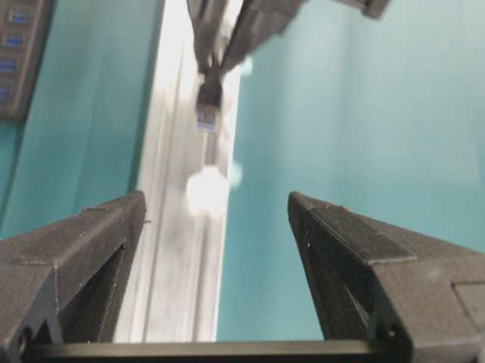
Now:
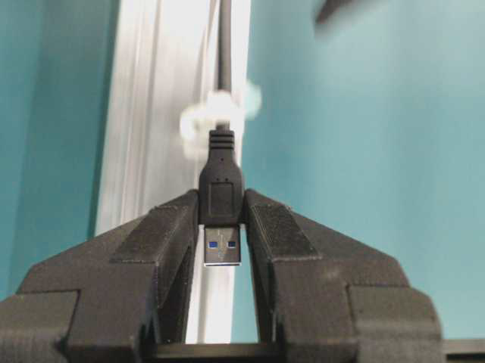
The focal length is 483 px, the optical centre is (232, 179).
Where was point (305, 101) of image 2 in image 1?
[271, 178]
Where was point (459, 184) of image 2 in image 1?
hidden
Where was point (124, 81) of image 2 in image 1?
[149, 159]
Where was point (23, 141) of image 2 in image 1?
[74, 198]
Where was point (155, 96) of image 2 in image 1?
[169, 170]
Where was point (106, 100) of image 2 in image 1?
[133, 171]
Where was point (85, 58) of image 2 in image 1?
[120, 142]
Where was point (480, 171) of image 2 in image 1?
hidden
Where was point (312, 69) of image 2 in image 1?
[277, 156]
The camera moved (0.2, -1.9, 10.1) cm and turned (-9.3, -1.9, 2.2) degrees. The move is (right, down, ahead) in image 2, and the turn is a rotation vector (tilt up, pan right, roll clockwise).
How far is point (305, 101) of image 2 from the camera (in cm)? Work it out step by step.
Match in image 1: (271, 178)
Lens distortion: small
Without the rotation = (271, 178) rotated by (9.3, 1.9, -2.2) degrees = (286, 97)
Shift in x = 286 − 305 = -19 px
Pixels from centre = 286 − 232 = 54 px
Depth = (focal length × move right − pixels from centre × move ahead) / shift = (483 × 0.2 − 54 × 10.1) / (-19) = (96.6 − 545.4) / (-19) = -448.8 / (-19) = 23.6 cm
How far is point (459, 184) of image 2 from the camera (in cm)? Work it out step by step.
Match in image 1: hidden, so can't triangulate
Estimated depth ≈ 24.2 cm
